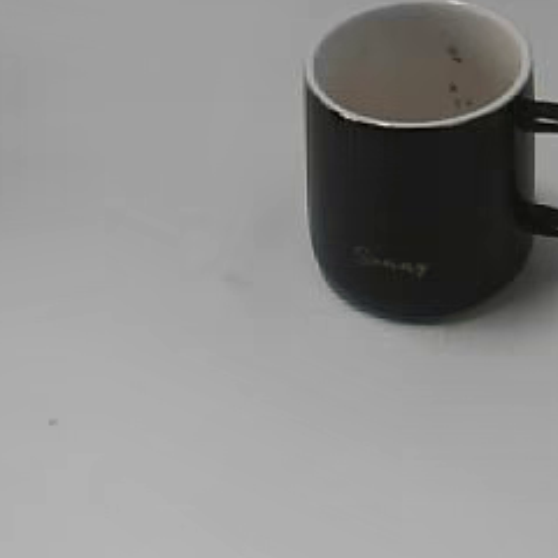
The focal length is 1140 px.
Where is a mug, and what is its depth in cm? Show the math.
Pixel: (426, 229)
Opposite edges: (460, 3), (460, 310)
Size in pixels = 310 − 3 = 307 px
True size ≈ 11.3 cm
Depth = focal length × true size ÷ size in pixels = 1140 × 11.3 ÷ 307 = 42.0 cm
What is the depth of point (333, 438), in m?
0.407
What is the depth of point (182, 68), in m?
0.546
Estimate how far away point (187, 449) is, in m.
0.405
